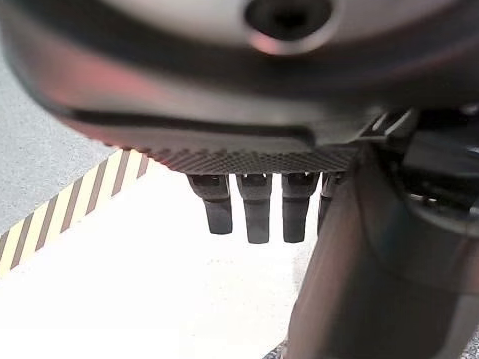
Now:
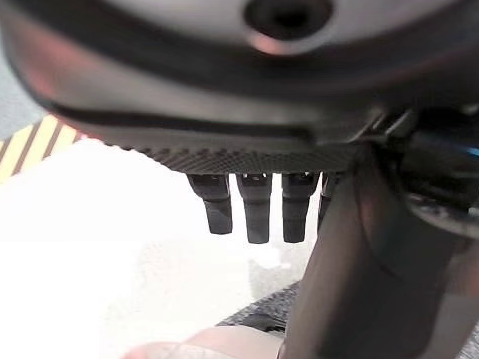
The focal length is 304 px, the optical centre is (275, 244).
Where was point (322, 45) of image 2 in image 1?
on the gripper
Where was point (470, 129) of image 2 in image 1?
on the gripper
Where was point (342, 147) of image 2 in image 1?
on the gripper
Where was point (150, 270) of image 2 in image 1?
[225, 286]
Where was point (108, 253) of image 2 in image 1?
[184, 274]
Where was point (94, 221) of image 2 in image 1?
[167, 246]
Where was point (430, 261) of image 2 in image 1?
on the gripper
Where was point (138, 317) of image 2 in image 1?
[220, 331]
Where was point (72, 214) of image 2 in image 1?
[146, 242]
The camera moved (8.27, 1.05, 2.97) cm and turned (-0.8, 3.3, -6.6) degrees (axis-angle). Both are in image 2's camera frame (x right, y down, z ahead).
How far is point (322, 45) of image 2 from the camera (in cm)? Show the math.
Same point in image 1: it moves with the camera, so can't triangulate
Depth: about 4.8 cm
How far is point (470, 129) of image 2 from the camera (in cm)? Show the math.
Same point in image 1: it moves with the camera, so can't triangulate
Depth: about 5.3 cm
